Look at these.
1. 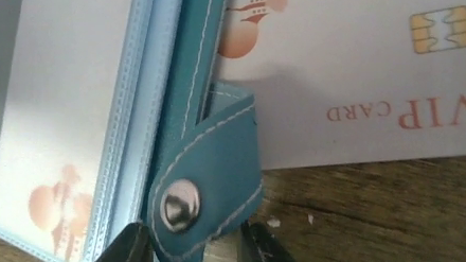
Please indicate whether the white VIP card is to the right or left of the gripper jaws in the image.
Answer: Right
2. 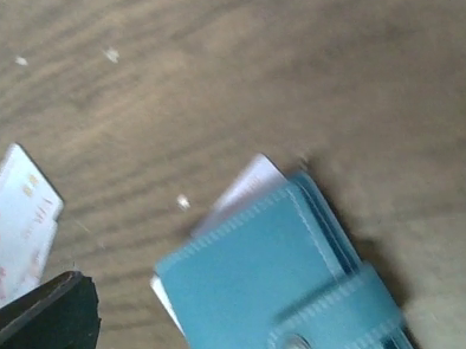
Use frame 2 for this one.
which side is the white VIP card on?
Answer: Left
